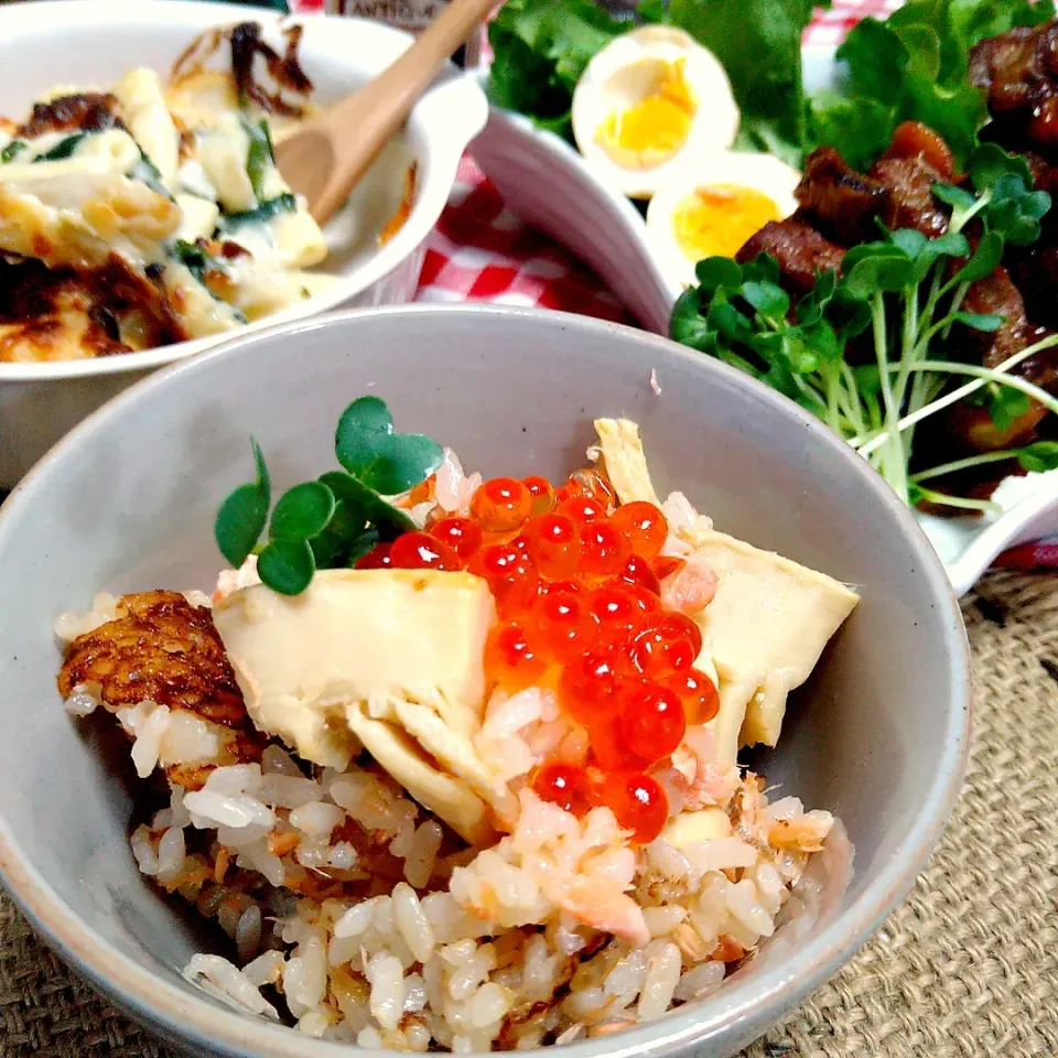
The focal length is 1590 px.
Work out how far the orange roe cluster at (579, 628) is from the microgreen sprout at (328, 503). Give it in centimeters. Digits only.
3.7
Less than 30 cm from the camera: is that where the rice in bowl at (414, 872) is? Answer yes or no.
yes
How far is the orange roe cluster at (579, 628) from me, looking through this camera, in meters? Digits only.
0.209
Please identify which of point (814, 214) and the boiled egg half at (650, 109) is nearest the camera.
point (814, 214)
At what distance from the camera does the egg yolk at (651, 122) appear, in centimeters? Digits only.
40.5
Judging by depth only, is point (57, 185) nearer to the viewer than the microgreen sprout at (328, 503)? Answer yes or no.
no
